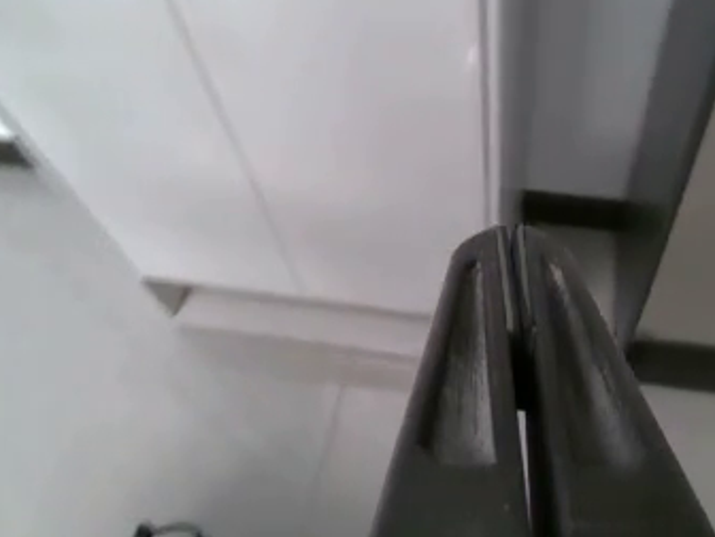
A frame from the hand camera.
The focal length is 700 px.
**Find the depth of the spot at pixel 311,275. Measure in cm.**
104.5 cm.

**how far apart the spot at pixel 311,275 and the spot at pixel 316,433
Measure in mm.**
249 mm.

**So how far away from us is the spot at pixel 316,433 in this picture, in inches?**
42.8 in.

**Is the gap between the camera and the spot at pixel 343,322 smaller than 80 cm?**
No.

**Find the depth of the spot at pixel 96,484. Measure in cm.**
111.8 cm.

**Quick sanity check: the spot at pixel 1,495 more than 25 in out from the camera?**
Yes.

